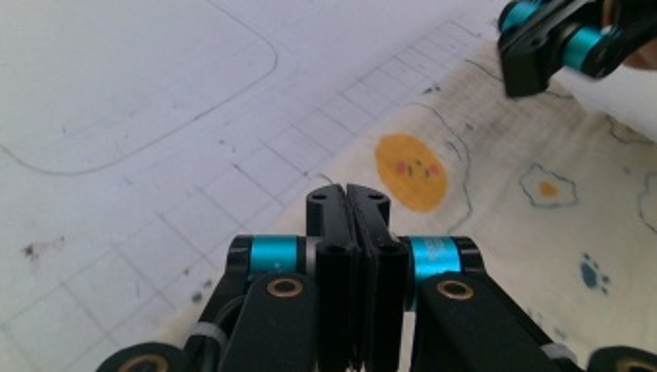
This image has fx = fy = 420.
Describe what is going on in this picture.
A black gripper with shiny blue-green parts is pointing at a pale surface marked with a row of grid lines and a curved line. On the right lies a cream cloth printed with little cartoon designs, including a paw print. Part of another black and blue-green mechanical device shows in the top right corner.
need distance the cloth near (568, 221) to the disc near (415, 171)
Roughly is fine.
approx. 77 mm
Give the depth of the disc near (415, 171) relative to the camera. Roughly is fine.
approx. 202 mm
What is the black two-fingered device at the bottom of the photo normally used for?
It is used to grip and pick up objects.
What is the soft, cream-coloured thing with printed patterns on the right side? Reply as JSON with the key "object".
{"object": "cloth"}
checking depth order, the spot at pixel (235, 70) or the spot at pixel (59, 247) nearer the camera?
the spot at pixel (59, 247)
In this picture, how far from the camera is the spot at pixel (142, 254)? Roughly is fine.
approx. 143 mm
